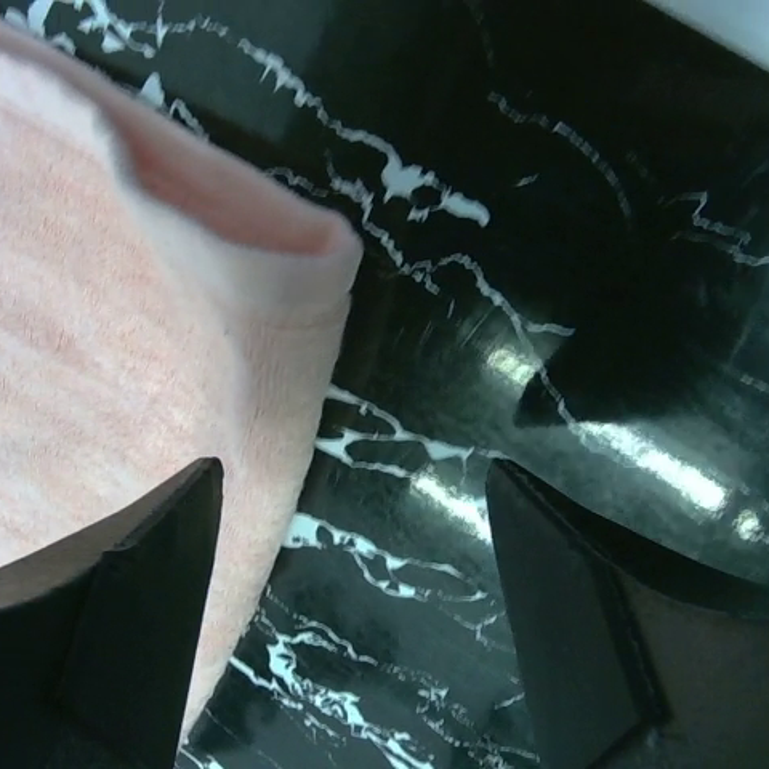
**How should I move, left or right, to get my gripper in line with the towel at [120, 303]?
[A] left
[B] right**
[A]

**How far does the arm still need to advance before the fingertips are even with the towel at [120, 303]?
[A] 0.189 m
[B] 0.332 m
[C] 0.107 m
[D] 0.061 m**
[D]

